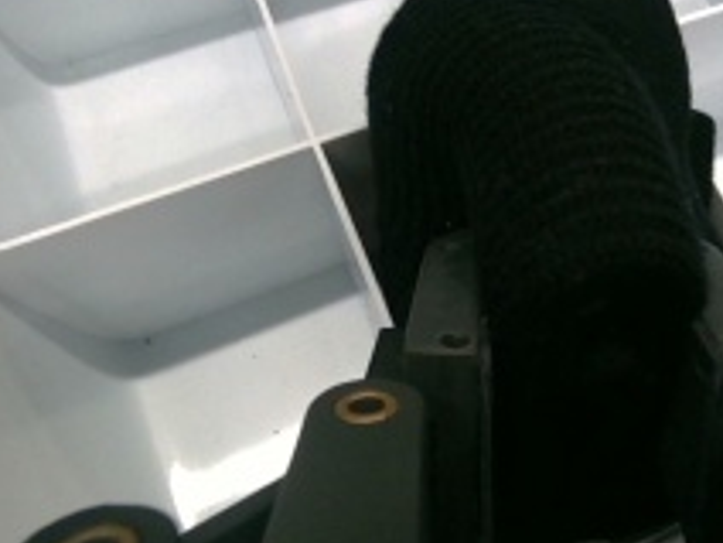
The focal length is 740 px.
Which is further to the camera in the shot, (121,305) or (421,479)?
(121,305)

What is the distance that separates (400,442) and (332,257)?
106 mm

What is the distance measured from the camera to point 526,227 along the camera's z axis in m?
0.078

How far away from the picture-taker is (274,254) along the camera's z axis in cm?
15.8

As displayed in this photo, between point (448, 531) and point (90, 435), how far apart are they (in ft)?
0.299

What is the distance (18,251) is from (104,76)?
0.285 ft

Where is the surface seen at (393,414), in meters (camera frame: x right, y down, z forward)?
(0.003, 0.013, 0.069)

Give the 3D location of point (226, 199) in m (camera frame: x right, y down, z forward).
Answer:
(-0.023, -0.012, 0.133)

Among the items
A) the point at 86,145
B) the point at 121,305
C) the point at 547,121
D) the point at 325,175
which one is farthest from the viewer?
the point at 86,145

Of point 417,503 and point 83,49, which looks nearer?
point 417,503

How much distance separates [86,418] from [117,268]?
0.030 meters

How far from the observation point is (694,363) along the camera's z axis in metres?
0.072

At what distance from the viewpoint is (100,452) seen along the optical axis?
5.80 inches

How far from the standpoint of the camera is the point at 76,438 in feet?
0.464

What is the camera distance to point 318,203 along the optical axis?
14.4 centimetres

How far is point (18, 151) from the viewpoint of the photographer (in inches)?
6.66

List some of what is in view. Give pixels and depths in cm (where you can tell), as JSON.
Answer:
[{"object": "white compartment tray", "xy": [107, 199]}, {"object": "rolled black sock", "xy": [543, 162], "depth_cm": 7.9}]

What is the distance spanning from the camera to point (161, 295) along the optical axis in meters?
0.158
